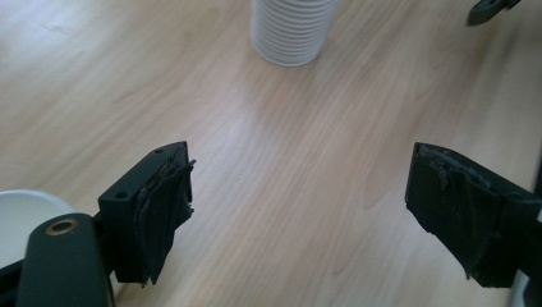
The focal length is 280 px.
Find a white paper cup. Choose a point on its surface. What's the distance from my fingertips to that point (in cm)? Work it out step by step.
Where the fingertips would meet: pixel (296, 169), depth ≈ 11.2 cm
White paper cup: pixel (290, 22), depth ≈ 21.8 cm
Ahead = object depth - fingertip depth = 21.8 - 11.2 = 10.6 cm
Right of the fingertips ≈ 0.6 cm
Down from the fingertips ≈ -11.0 cm
Total distance = sqrt(ahead^2 + right^2 + down^2) = sqrt(10.6^2 + 0.6^2 + (-11.0)^2) = 15.3 cm
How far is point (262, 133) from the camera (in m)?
0.24
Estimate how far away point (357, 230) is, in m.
0.21
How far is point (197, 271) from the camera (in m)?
0.19
